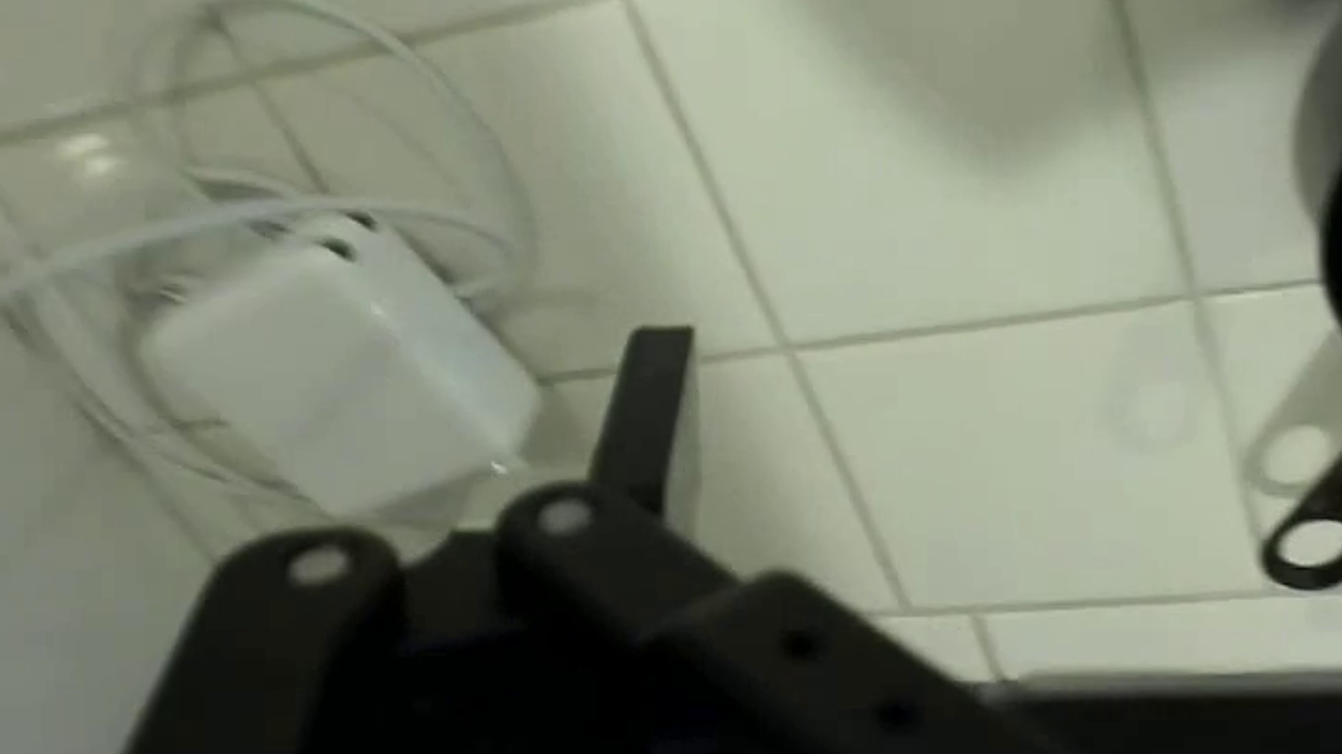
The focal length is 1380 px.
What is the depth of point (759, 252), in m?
0.37
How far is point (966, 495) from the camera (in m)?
0.41
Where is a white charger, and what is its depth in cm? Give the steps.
Location: (326, 346)
Opposite edges: (237, 265), (444, 486)
Apparent size = √((444 − 237)² + (486 − 265)²) = 303 px
True size ≈ 8.2 cm
Distance = focal length × true size / apparent size = 1380 × 8.2 / 303 = 37.3 cm
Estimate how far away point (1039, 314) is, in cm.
36.2
